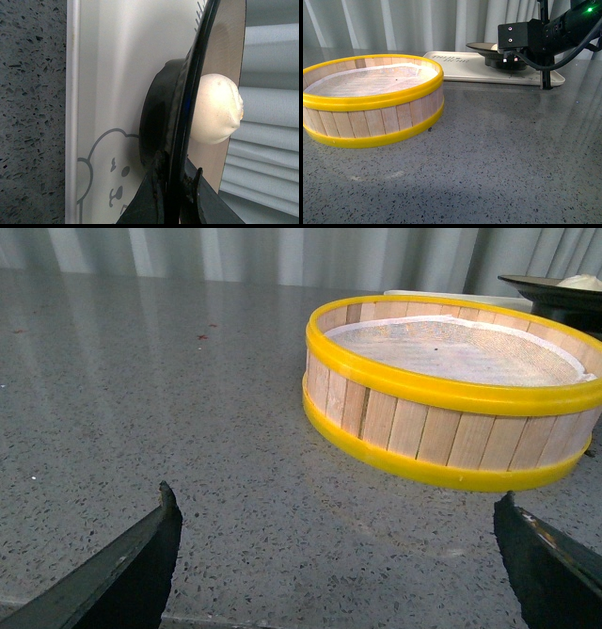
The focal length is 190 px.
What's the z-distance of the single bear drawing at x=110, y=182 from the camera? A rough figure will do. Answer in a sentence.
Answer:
That's 14 cm.
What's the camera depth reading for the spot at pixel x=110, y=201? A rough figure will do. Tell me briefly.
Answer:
Somewhere near 14 cm.
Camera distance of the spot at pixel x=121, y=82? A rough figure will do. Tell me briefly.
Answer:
Close to 14 cm.
